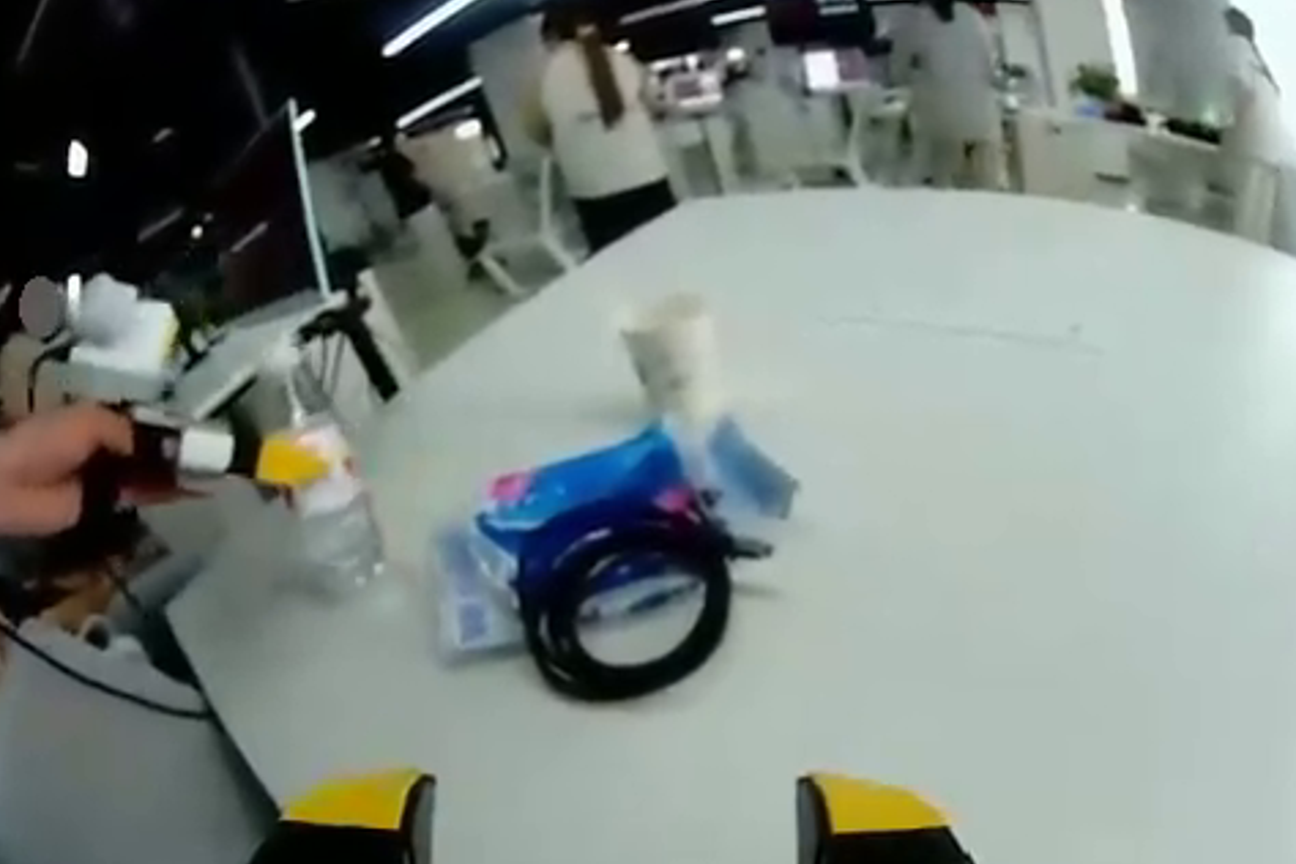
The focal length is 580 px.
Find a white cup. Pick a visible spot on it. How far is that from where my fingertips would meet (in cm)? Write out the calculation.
Where the fingertips would meet: at (648, 739), depth ≈ 12.8 cm
White cup: at (668, 334), depth ≈ 37.2 cm
Forward = object depth - fingertip depth = 37.2 - 12.8 = 24.4 cm
Right of the fingertips ≈ 3.4 cm
Down from the fingertips ≈ -16.7 cm
Distance = sqrt(forward^2 + right^2 + down^2) = sqrt(24.4^2 + 3.4^2 + (-16.7)^2) = 29.8 cm
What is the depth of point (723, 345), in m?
0.506
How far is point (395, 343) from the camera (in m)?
1.982
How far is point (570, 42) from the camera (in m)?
1.567
